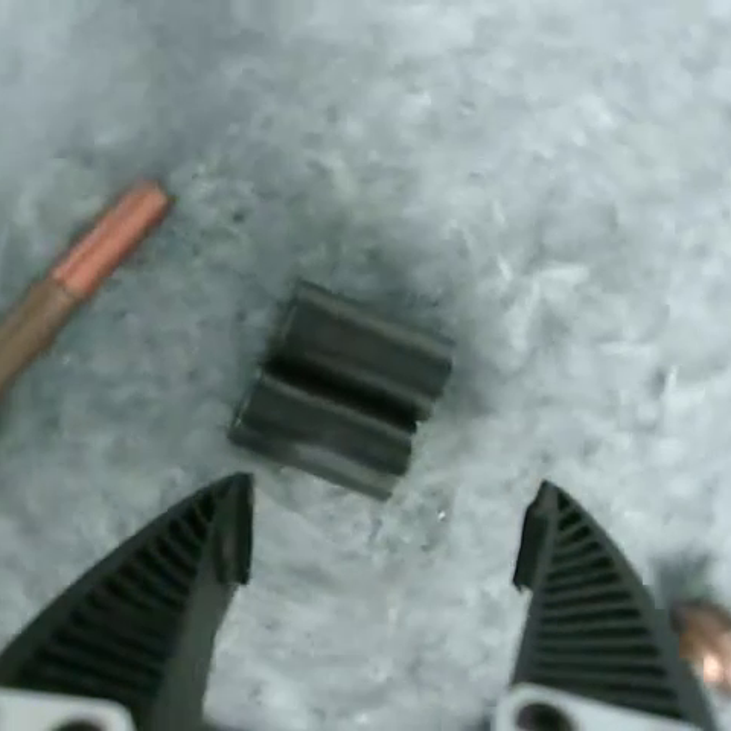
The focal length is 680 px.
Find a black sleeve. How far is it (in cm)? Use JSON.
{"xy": [343, 389], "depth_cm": 13.3}
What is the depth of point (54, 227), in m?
0.139
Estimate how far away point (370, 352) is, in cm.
13.2
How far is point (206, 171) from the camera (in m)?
0.144
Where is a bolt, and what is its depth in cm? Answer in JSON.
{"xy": [17, 343], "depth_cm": 13.0}
